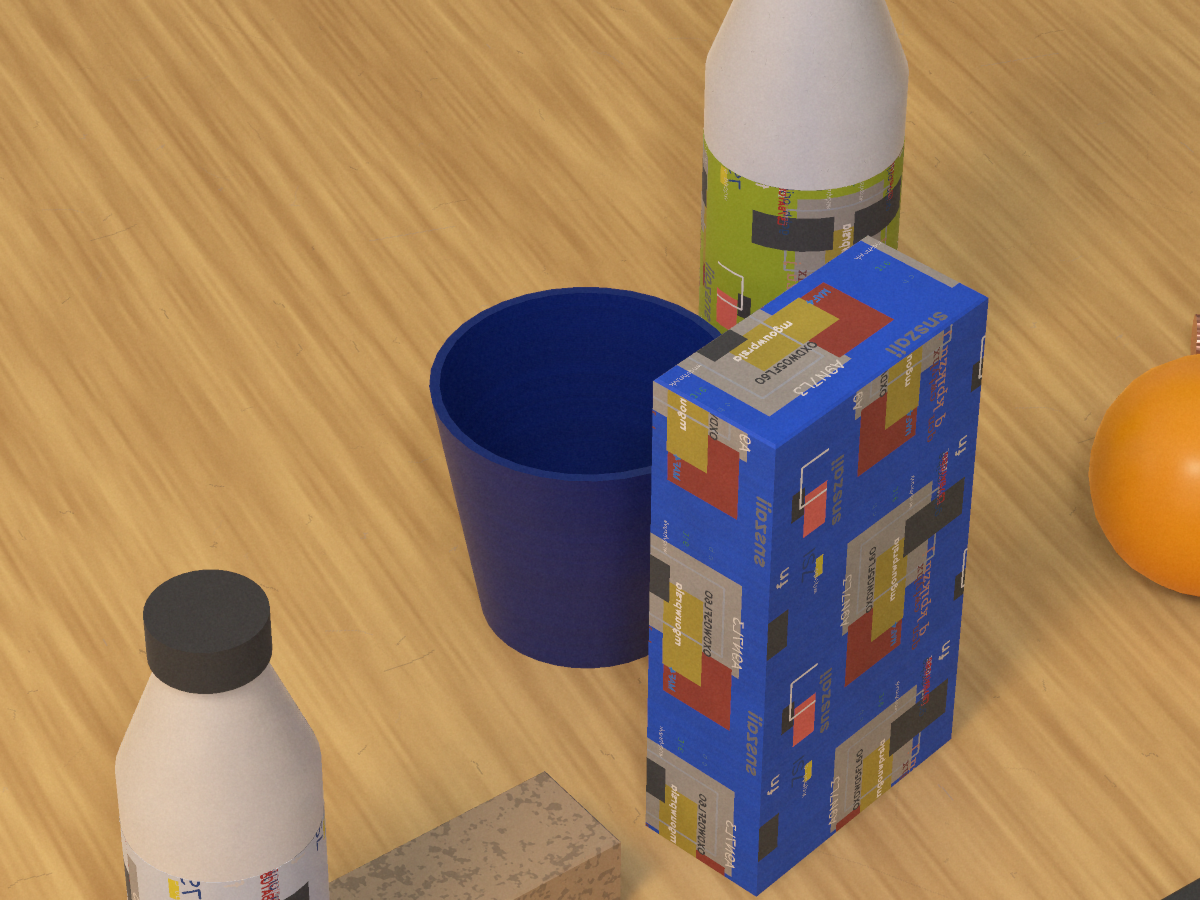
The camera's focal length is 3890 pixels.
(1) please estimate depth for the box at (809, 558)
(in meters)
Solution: About 1.011 meters from the camera.
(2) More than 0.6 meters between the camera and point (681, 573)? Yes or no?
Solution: yes
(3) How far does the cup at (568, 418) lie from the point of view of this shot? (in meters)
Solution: Looks like 1.172 meters.
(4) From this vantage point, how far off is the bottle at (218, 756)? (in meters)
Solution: I'd say 0.926 meters.
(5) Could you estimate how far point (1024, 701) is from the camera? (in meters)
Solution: 1.136 meters.
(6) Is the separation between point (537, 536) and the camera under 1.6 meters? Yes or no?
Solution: yes
